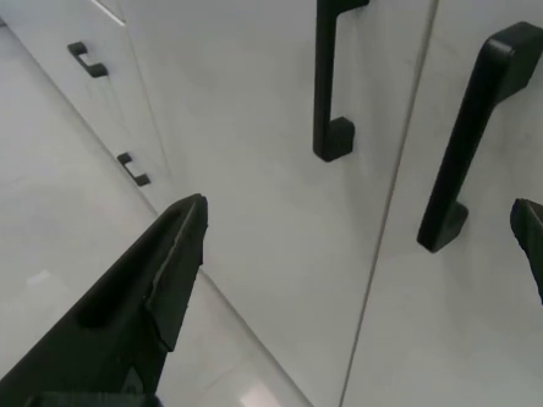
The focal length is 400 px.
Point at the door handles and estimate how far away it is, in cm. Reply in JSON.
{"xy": [475, 133], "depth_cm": 14.2}
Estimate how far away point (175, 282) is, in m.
0.099
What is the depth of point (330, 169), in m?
0.252
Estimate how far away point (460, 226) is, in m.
0.190
